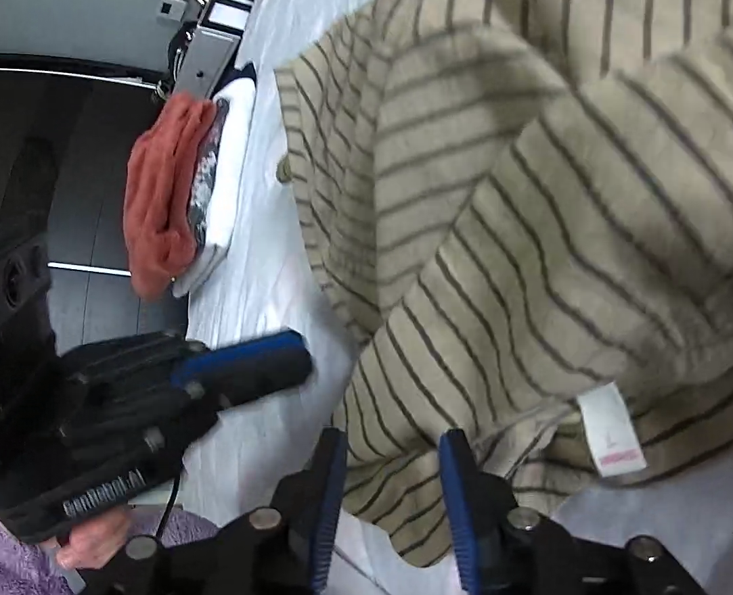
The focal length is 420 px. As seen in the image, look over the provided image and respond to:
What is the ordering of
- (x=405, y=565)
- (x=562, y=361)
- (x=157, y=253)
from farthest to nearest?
(x=157, y=253), (x=405, y=565), (x=562, y=361)

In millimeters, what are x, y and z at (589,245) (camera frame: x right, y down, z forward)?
(45, -11, 76)

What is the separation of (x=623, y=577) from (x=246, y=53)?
1031 mm

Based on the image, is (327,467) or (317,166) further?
(317,166)

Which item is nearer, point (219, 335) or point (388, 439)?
point (388, 439)

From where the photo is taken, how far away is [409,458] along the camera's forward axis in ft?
0.52

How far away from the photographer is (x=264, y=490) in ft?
1.10

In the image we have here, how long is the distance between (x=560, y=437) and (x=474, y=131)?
0.10 m

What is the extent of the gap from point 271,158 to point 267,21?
502 millimetres

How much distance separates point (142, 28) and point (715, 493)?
198.9 cm

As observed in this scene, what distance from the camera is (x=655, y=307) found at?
0.07m

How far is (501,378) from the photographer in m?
0.11

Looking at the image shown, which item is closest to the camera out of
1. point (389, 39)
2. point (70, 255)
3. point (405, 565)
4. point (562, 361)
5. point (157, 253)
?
point (562, 361)

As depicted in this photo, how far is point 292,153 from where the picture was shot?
7.94 inches

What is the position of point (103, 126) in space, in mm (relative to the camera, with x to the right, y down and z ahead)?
(-1102, -737, 1380)

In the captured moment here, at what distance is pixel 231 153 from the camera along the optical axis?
55.8 cm

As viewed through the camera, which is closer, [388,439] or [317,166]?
[388,439]

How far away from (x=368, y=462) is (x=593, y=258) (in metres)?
0.12

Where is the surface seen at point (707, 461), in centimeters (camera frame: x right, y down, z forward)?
(9.3, 4.3, 7.8)

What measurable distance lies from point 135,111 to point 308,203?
5.743 feet

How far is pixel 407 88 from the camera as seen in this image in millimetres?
118

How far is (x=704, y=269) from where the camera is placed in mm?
58

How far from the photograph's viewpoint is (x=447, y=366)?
0.386ft
